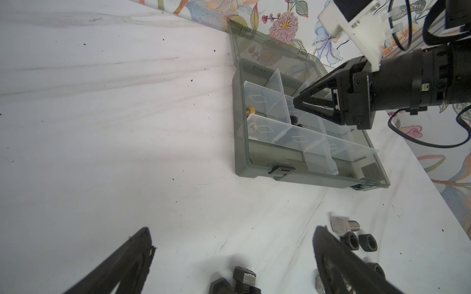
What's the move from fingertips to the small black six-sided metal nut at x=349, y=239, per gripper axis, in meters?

Measured from the fingertips in the gripper frame, the small black six-sided metal nut at x=349, y=239 lies 0.174 m to the right, 0.144 m down and 0.097 m forward.

